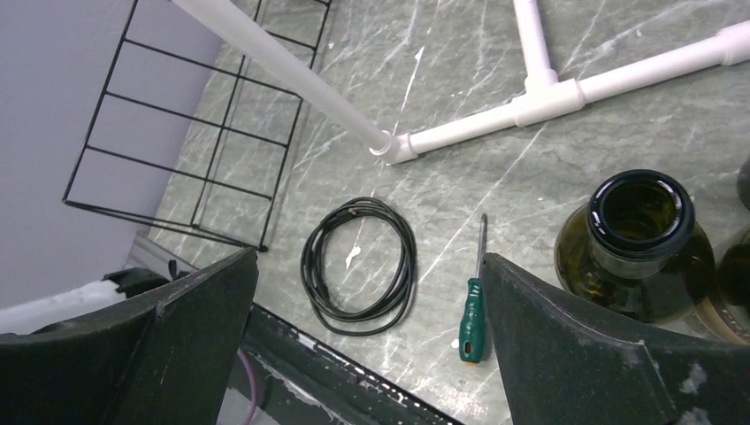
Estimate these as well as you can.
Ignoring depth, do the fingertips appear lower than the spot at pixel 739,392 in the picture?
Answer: no
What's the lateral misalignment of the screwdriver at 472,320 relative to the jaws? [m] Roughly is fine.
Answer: right by 0.10 meters
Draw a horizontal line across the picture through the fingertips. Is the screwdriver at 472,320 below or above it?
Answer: below
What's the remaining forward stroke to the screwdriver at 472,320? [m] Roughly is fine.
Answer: 0.09 meters
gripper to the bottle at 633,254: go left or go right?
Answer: right
